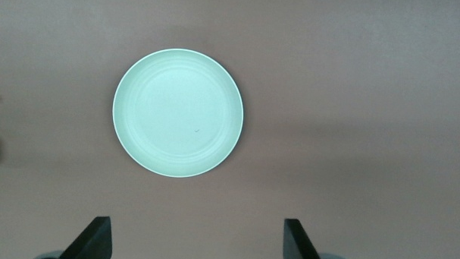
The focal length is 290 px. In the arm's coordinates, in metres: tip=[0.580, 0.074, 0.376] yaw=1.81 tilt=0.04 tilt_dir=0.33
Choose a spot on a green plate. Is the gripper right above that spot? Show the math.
Green plate: pixel (177, 103)
Where the gripper would land: (210, 118)
Offset right in the image ≈ -0.058 m
Offset up in the image ≈ 0.028 m
Image right, in the arm's axes = (cos(yaw), sin(yaw)) = (cos(1.81), sin(1.81)) = (-0.237, 0.972)
Image up, in the arm's axes = (-sin(yaw), cos(yaw)) = (-0.972, -0.237)
Move = offset right × image right + offset up × image up = -0.058 × (-0.237, 0.972) + 0.028 × (-0.972, -0.237) = (-0.013, -0.063) m
Goal = tip + move = (0.580, 0.074) + (-0.013, -0.063) = (0.567, 0.011) m
Length of the move = √((-0.013)² + (-0.063)²) = 0.064 m
Lined up (within 0.02 m)? 0.064 ≥ 0.02, so no
